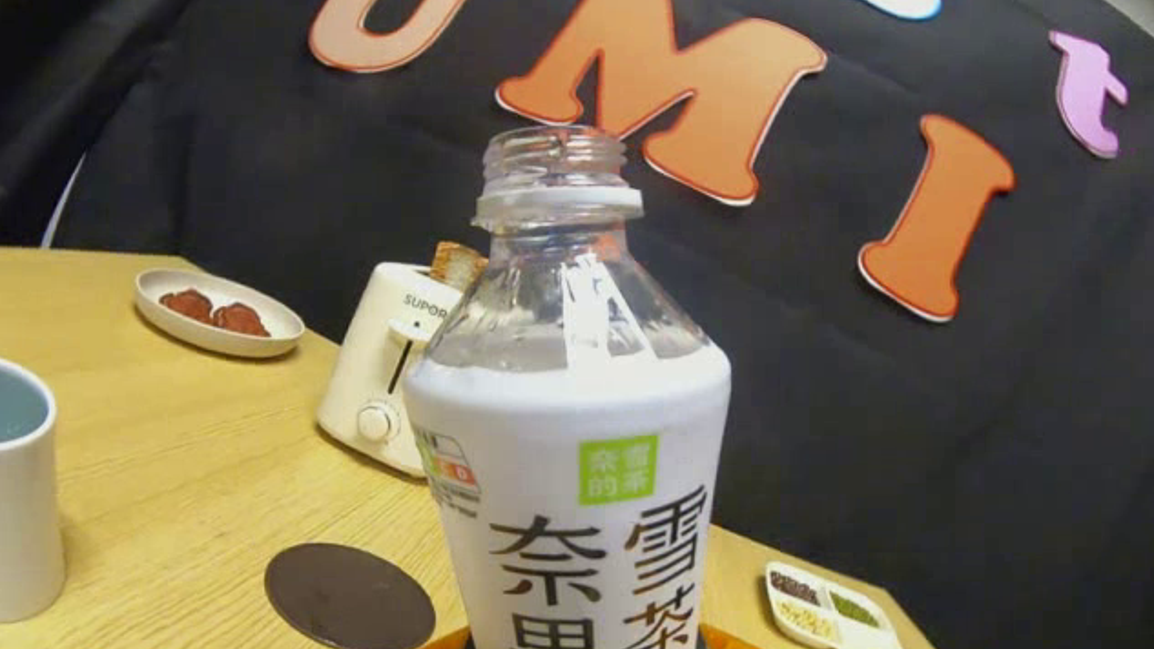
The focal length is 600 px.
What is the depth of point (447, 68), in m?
0.65
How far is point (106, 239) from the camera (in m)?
0.75
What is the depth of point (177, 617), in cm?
17.7
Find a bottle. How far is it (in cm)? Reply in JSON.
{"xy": [571, 374], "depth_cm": 8.2}
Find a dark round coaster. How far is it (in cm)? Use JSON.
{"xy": [345, 593], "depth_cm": 23.6}
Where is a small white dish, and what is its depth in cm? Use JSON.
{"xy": [166, 278], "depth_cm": 45.5}
